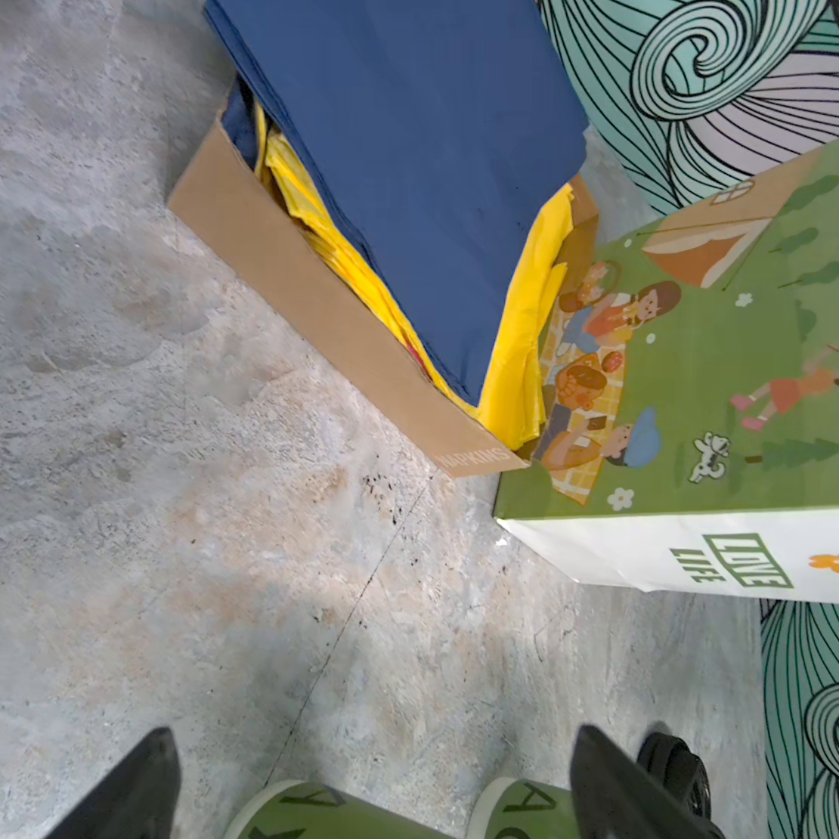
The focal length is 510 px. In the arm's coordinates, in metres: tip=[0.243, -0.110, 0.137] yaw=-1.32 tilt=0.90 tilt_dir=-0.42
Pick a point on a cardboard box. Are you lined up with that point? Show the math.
Cardboard box: pixel (223, 202)
Going straight down, the gripper lands at: (156, 653)
Offset right in the picture ≈ 0.003 m
Offset up in the picture ≈ 0.163 m
Picture right, in the arm's axes = (cos(yaw), sin(yaw)) = (cos(-1.32), sin(-1.32)) = (0.248, -0.969)
Picture up, in the arm's axes = (-sin(yaw), cos(yaw)) = (0.969, 0.248)
Move = offset right × picture right + offset up × picture up = 0.003 × (0.248, -0.969) + 0.163 × (0.969, 0.248) = (0.159, 0.038) m
Target = tip + move = (0.243, -0.110) + (0.159, 0.038) = (0.402, -0.072) m
Length of the move = √(0.159² + 0.038²) = 0.163 m
Lined up (within 0.02 m)? 0.163 ≥ 0.02, so no
